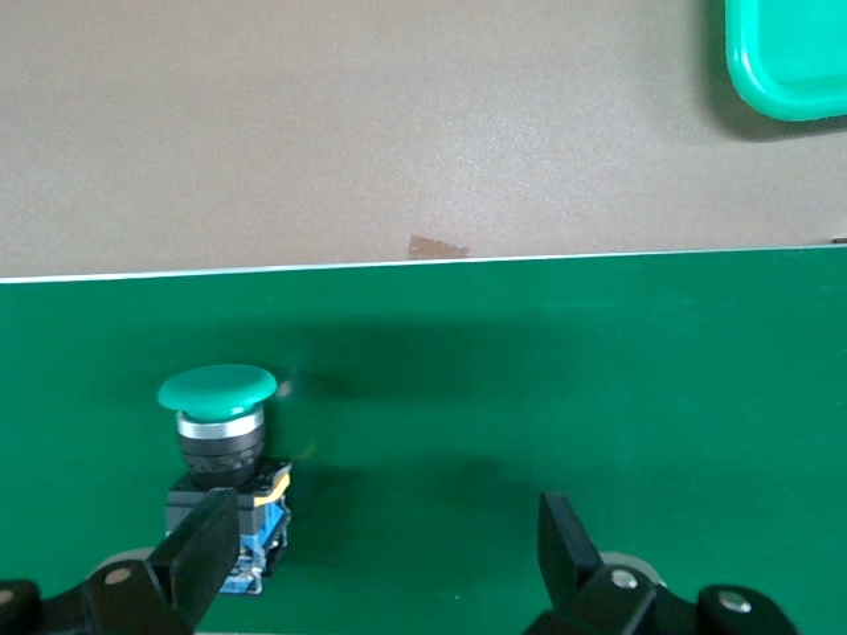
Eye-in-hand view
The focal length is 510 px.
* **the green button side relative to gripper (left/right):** left
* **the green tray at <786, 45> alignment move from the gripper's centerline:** 6.8 inches right / 6.9 inches up
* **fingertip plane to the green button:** 0.4 inches
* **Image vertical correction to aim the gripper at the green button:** up
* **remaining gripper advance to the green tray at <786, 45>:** 3.3 inches
